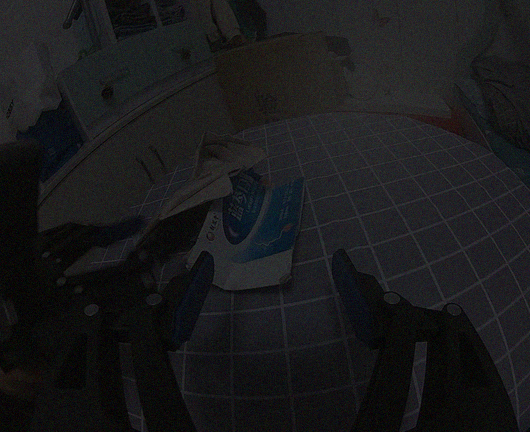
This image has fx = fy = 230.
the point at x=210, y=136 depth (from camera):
214 millimeters
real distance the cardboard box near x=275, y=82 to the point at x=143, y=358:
974 millimeters
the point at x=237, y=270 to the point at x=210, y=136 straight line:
131 millimeters
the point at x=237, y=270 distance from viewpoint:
178 millimeters
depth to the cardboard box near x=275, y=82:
823 millimeters
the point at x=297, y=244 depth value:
188 millimeters
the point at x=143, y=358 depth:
49 millimeters
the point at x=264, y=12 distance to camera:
954 millimeters
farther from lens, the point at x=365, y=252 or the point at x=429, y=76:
the point at x=429, y=76
